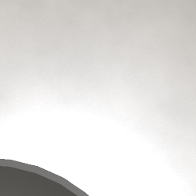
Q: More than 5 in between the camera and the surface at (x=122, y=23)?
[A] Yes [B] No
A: A
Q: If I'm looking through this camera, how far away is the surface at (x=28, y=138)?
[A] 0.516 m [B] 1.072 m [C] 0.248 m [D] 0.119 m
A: C
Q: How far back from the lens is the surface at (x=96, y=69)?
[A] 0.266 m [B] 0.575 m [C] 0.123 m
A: A
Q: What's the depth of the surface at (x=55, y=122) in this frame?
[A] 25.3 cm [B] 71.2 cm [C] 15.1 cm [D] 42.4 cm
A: A
